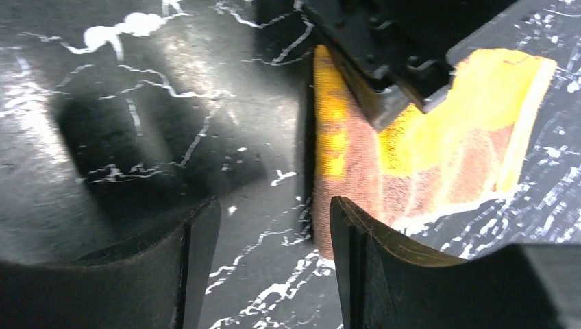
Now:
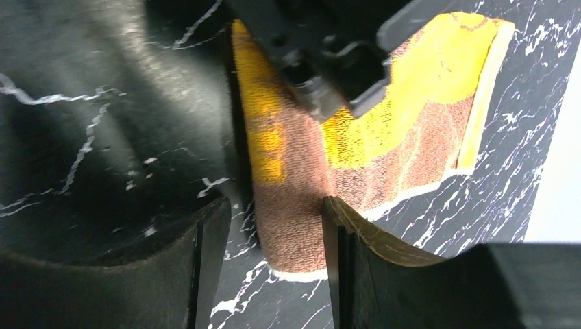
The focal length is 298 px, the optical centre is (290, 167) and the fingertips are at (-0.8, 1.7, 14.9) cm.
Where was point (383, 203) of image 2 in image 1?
[423, 215]
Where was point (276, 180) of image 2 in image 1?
[336, 176]
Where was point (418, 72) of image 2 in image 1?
[461, 99]
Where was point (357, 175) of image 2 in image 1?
[403, 184]
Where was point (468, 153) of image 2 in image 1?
[508, 179]
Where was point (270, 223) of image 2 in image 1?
[326, 214]
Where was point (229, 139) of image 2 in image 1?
[300, 140]
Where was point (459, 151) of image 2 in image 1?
[498, 175]
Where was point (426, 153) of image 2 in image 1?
[466, 173]
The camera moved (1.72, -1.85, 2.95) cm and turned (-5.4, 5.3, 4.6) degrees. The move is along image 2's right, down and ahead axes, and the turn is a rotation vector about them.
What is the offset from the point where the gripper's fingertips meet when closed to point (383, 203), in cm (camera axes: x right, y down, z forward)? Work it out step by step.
Match in image 1: (423, 215)
Lens distortion: small
With the camera's turn undone = (423, 215) rotated by (5.4, -5.3, -4.6) degrees = (392, 176)
Disparity in y = 176 - 203 = -27 px
Pixels from centre = 176 - 167 = 9 px
Depth = (focal length * move down - pixels from centre * move ahead) / disparity = (298 * (-1.85) - 9 * 2.95) / (-27) = (-551.3 - 26.55) / (-27) = -577.85 / (-27) = 21.4 cm
Right of the camera = (x - centre x) * depth / focal length = (383 - 290) * 21.4 / 298 = 6.7 cm
Down from the camera = (y - centre y) * depth / focal length = (203 - 167) * 21.4 / 298 = 2.6 cm
From the fingertips = (right, down, depth) - fingertips = (6.7, 2.6, 21.4) - (-0.8, 1.7, 14.9) = (7.5, 0.9, 6.5) cm
If I closed now, would that point be between the fingertips? no
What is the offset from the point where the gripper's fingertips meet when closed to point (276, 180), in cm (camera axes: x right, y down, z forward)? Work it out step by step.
Match in image 1: (336, 176)
Lens distortion: small
With the camera's turn undone = (336, 176) rotated by (5.4, -5.3, -4.6) degrees = (308, 145)
Disparity in y = 145 - 180 = -35 px
Pixels from centre = 145 - 167 = -22 px
Depth = (focal length * move down - pixels from centre * move ahead) / disparity = (298 * (-1.85) - (-22) * 2.95) / (-35) = (-551.3 - (-64.9)) / (-35) = -486.4 / (-35) = 13.9 cm
Right of the camera = (x - centre x) * depth / focal length = (276 - 290) * 13.9 / 298 = -0.7 cm
Down from the camera = (y - centre y) * depth / focal length = (180 - 167) * 13.9 / 298 = 0.6 cm
From the fingertips = (right, down, depth) - fingertips = (-0.7, 0.6, 13.9) - (-0.8, 1.7, 14.9) = (0.1, -1.1, -1.0) cm
If I closed now, would that point be between the fingertips? maybe
